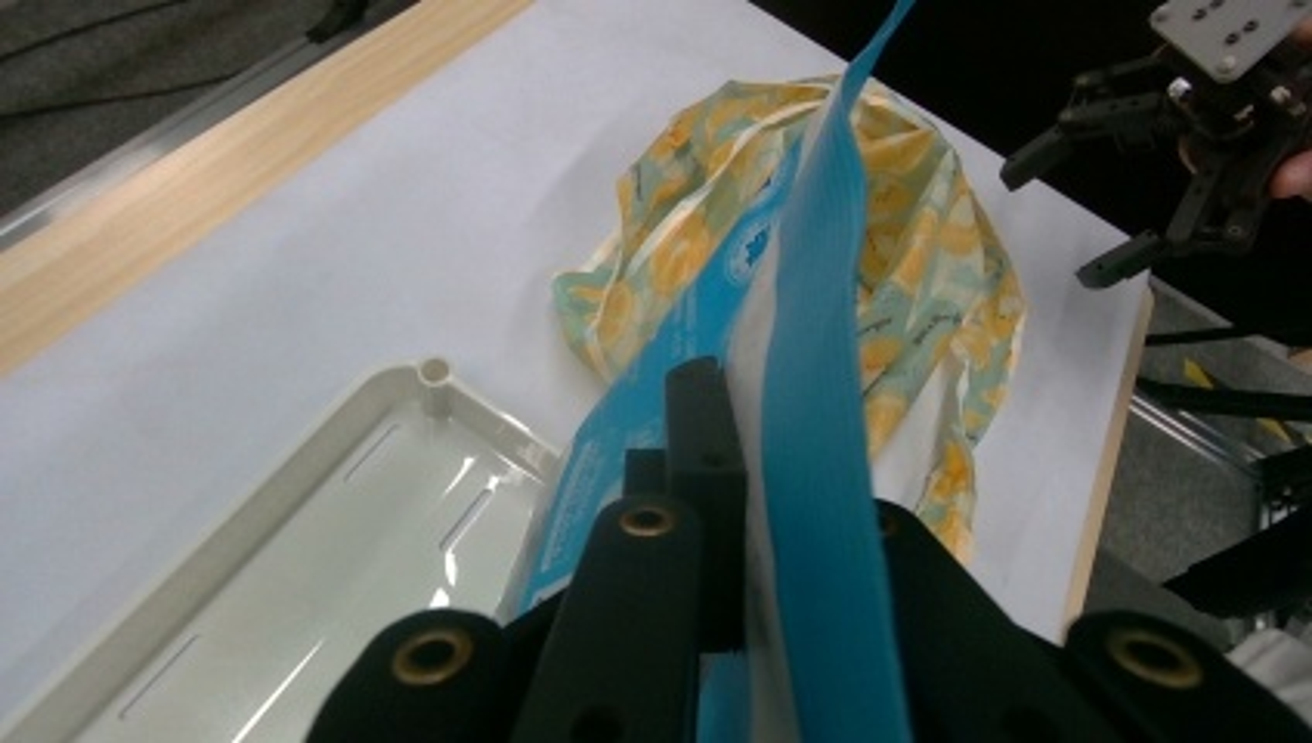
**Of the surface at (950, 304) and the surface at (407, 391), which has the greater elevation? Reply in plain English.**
It's the surface at (950, 304).

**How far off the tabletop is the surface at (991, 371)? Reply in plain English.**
Its height is 15mm.

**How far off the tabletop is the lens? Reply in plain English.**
The camera is at 331mm.

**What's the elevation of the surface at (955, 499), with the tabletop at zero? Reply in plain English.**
Its height is 22mm.

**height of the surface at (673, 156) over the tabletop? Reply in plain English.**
Its height is 59mm.

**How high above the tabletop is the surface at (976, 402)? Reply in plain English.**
It's 17mm up.

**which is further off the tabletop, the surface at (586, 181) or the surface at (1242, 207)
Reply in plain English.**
It's the surface at (1242, 207).

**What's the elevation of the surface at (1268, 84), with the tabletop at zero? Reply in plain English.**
Its height is 187mm.

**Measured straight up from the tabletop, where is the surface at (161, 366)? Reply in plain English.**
Its height is 0mm.

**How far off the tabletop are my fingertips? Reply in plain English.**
I'd estimate 232mm.

